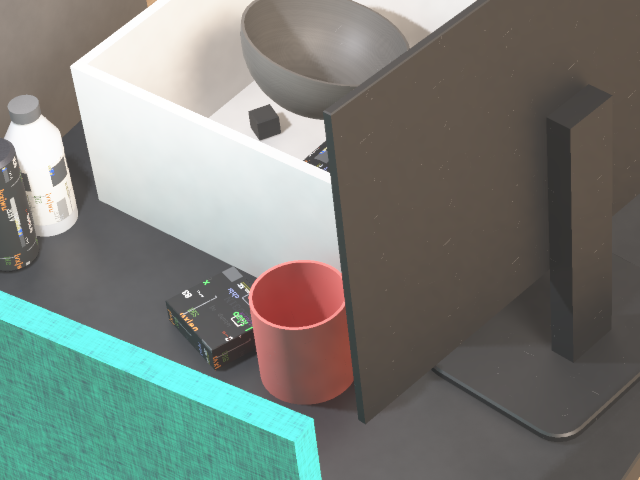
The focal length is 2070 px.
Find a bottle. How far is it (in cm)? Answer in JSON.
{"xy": [42, 167], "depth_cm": 200.5}
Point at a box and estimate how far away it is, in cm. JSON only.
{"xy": [216, 317], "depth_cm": 191.4}
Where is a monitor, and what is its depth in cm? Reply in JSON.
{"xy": [495, 208], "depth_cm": 169.3}
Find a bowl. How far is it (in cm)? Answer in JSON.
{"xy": [315, 50], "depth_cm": 204.7}
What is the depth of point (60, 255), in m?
2.040
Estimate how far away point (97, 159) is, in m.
2.052
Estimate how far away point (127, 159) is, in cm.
201.6
